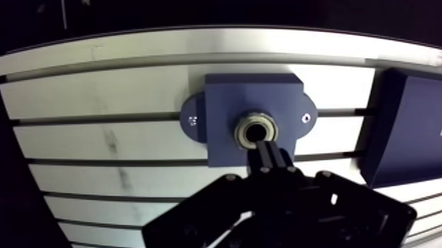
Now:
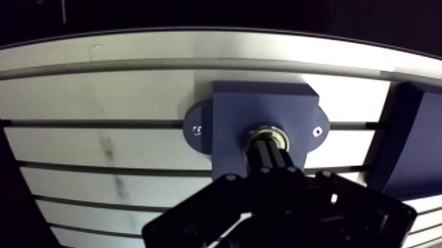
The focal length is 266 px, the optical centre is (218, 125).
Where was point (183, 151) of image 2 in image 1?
[180, 142]
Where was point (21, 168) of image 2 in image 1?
[30, 165]
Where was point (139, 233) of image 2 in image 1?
[142, 226]
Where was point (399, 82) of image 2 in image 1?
[384, 68]
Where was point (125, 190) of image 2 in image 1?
[129, 181]
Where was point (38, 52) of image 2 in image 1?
[43, 54]
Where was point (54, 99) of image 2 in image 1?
[59, 98]
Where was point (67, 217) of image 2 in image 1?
[75, 211]
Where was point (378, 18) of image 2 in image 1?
[360, 8]
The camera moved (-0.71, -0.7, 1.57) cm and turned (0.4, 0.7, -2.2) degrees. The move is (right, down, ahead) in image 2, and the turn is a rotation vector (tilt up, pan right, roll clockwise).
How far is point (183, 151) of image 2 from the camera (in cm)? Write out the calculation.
In image 1: (180, 142)
Lens distortion: small
Corrected for the turn = (180, 142) rotated by (-0.4, -0.7, 2.2) degrees = (176, 142)
Shift in y = 142 - 151 = -9 px, too small to triangulate
Depth ≈ 22.4 cm
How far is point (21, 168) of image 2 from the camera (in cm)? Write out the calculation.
In image 1: (30, 165)
Lens distortion: too large to triangulate
Depth ≈ 23.0 cm
